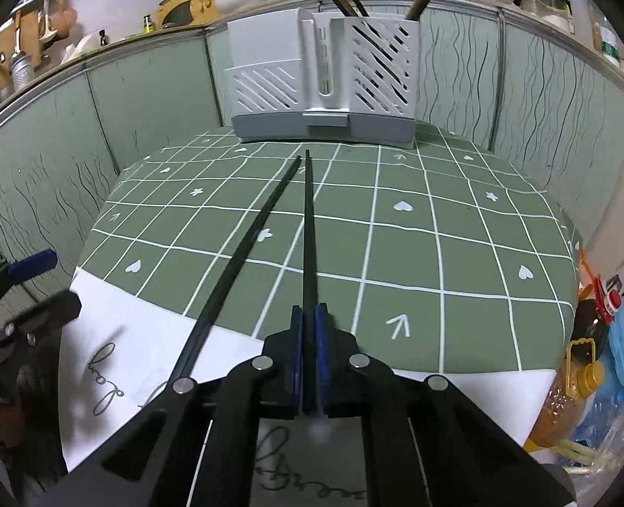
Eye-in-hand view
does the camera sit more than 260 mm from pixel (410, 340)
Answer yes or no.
no

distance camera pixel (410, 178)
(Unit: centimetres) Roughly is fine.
22 cm or so.

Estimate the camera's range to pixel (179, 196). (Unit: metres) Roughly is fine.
0.23 m or so.

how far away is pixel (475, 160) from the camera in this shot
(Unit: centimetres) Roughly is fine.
26 cm from the camera.

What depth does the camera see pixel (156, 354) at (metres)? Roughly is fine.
About 0.11 m.

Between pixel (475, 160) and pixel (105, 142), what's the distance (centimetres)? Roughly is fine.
Estimated: 84 cm.

